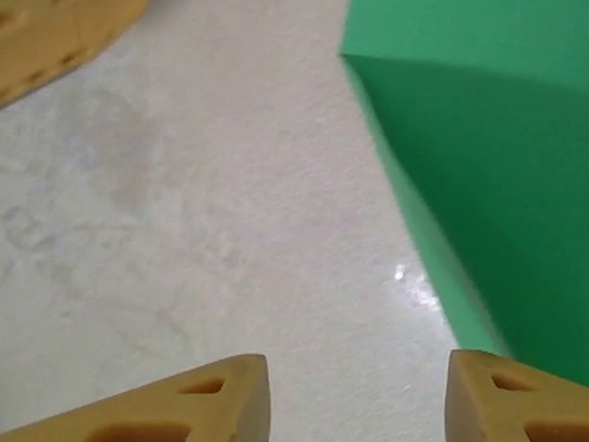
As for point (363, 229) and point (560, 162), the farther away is point (363, 229).
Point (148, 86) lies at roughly 22.1cm from the camera.
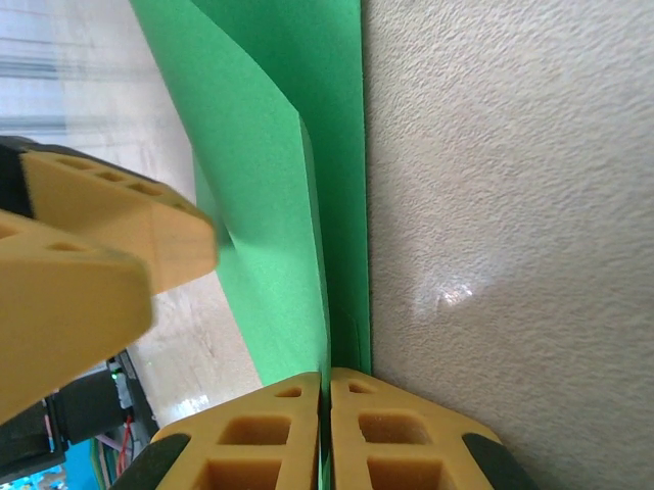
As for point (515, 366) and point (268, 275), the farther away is point (268, 275).
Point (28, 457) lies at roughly 35.1cm from the camera.
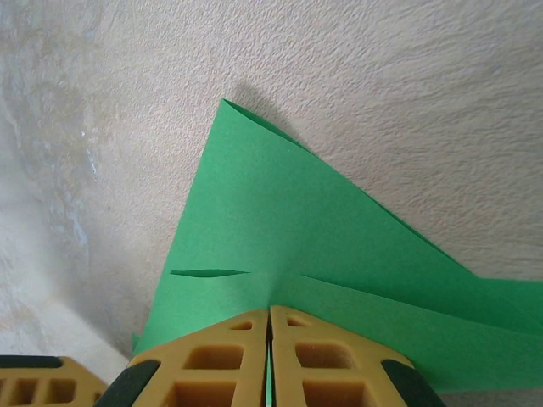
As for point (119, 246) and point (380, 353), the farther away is point (119, 246).
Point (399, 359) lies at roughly 6.4cm from the camera.
